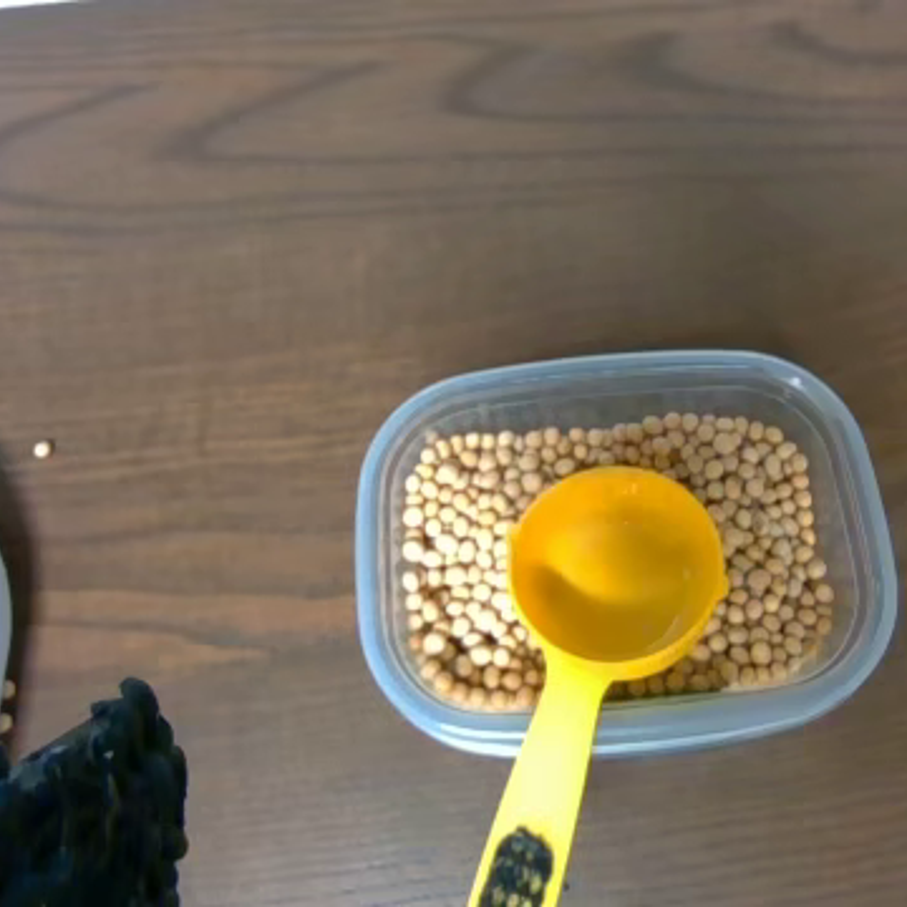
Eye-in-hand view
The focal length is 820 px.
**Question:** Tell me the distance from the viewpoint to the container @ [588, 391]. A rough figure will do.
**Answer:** around 27 cm

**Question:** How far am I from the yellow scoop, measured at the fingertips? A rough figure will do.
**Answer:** around 16 cm

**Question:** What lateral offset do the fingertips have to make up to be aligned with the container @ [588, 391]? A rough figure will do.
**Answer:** 1 cm right

